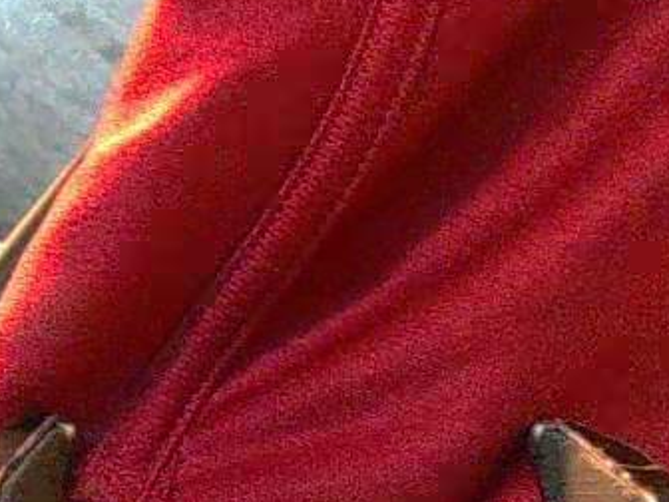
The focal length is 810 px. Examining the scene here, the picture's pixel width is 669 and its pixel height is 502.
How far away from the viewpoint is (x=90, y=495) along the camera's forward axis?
0.316 ft

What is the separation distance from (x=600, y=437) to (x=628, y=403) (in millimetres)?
18

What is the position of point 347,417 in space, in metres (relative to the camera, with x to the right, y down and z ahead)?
(0.001, 0.022, 0.104)

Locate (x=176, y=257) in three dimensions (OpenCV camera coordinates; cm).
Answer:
(-2.0, 0.1, 9.7)

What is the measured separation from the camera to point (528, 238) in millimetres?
107

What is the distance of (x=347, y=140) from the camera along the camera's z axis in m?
0.099

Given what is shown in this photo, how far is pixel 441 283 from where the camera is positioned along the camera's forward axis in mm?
106

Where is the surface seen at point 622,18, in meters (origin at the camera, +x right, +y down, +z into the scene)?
(0.037, -0.030, 0.112)

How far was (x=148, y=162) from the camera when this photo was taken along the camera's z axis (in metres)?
0.094

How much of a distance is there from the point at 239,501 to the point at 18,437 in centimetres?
2.9

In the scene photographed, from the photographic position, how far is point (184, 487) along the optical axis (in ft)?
0.321

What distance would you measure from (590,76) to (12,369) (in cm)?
8.2

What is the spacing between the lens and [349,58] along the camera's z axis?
0.326 feet

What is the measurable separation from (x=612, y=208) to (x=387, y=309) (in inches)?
1.24

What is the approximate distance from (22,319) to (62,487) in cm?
2.2

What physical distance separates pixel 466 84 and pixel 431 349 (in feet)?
0.111

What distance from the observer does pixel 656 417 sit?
0.111 meters

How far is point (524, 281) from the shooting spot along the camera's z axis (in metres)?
0.106
